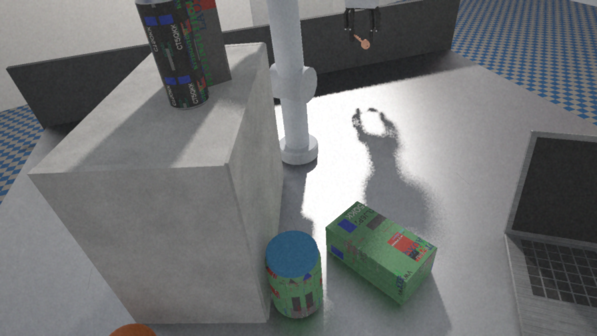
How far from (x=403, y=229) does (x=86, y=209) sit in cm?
46.4

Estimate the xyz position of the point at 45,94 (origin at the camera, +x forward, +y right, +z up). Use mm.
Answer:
(1055, -776, 226)

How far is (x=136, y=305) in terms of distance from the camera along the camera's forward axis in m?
0.520

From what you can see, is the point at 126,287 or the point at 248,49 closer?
the point at 126,287

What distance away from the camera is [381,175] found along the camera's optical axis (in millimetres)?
793

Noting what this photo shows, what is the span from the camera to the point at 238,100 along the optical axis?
0.457 meters

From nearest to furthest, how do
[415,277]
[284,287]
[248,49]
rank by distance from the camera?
[284,287], [415,277], [248,49]

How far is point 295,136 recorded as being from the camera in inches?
32.16

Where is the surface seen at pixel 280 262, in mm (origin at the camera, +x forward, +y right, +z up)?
(480, -25, -132)

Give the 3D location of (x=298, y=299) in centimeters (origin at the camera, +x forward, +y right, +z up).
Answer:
(50.2, 0.0, -19.2)

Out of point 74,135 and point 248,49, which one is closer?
point 74,135

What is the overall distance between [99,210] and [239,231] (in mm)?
160

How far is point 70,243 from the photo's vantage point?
0.705 meters

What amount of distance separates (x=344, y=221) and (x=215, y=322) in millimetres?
268

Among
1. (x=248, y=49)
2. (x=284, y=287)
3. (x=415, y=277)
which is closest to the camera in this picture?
(x=284, y=287)

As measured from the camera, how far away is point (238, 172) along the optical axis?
39.1cm

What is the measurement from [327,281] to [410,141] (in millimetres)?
467

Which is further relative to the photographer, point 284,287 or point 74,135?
point 284,287

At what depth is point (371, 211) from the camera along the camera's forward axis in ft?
2.039

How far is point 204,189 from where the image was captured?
0.366 meters

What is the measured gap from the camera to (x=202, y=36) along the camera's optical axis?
1.501 feet

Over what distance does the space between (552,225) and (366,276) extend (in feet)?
1.097

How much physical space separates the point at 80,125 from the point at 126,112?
0.057m
